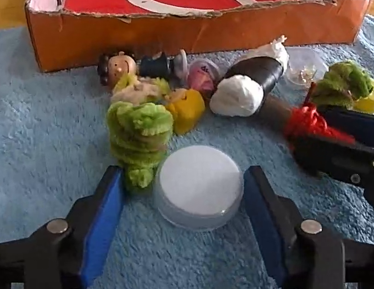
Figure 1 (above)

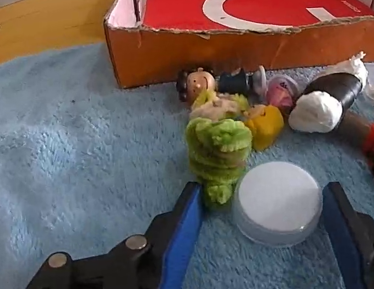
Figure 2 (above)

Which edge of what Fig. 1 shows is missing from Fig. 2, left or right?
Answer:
right
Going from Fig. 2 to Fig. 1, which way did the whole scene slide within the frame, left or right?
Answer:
left
